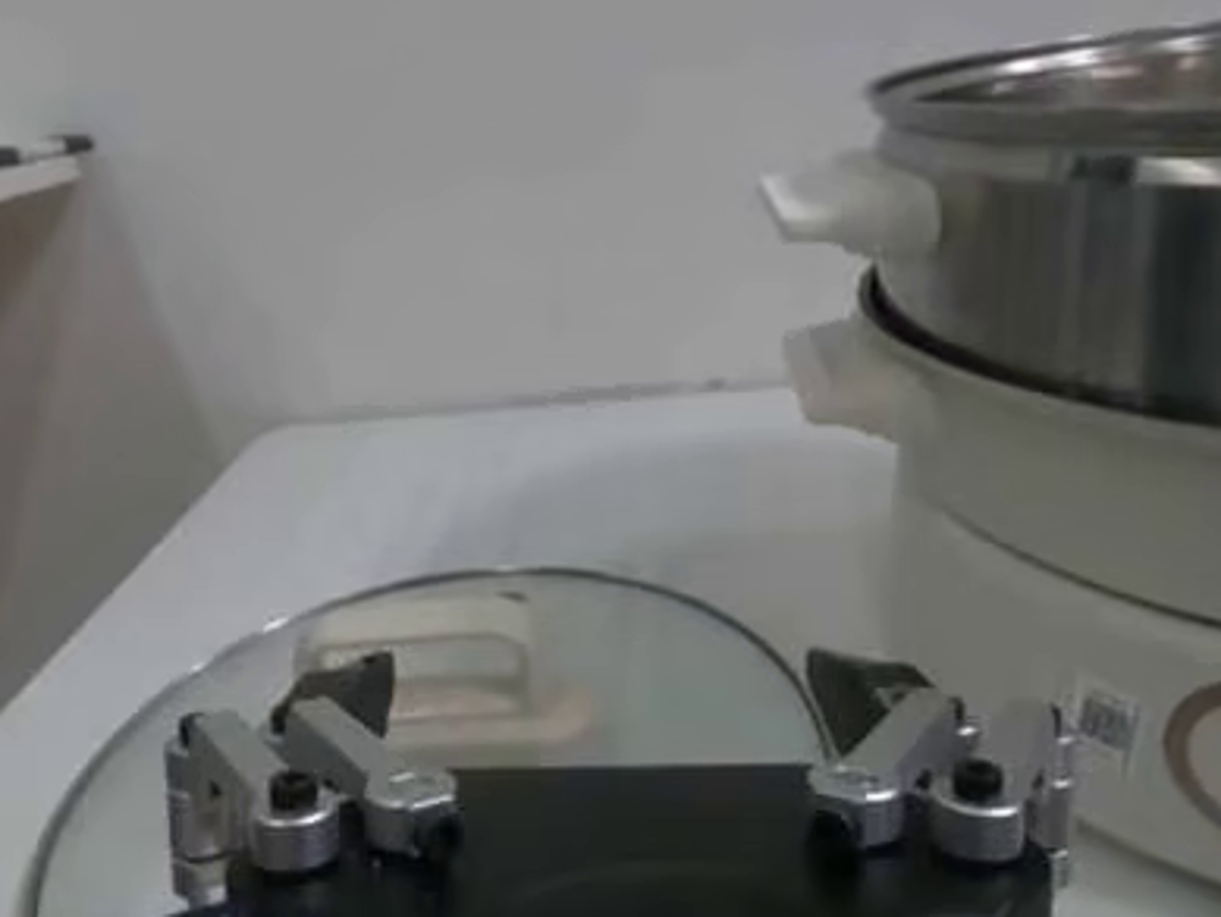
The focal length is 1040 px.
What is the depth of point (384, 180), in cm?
68.5
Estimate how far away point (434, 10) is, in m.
0.64
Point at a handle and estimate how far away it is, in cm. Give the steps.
Pixel: (849, 202)
Edges: (767, 205), (936, 205)
Span in pixels = 936 - 767 = 169 px
Actual span ≈ 5.1 cm
Depth = focal length × actual span / span in pixels = 1040 × 5.1 / 169 = 31.4 cm
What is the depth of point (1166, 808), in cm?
28.6
